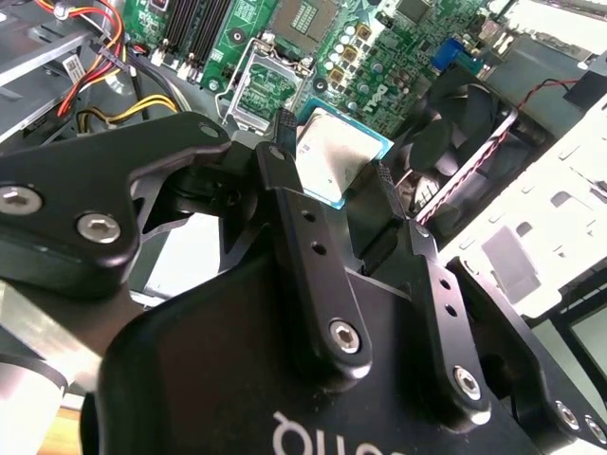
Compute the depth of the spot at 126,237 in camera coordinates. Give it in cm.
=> 6.8
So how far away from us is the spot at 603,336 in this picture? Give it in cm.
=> 134.3
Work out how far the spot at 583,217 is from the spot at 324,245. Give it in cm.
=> 43.8
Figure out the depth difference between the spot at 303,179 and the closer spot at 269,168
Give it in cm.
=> 5.4
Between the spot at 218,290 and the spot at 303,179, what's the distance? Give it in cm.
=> 9.6
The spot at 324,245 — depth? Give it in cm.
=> 8.8
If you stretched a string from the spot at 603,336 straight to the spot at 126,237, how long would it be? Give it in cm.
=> 174.5
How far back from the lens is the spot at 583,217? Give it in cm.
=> 40.5
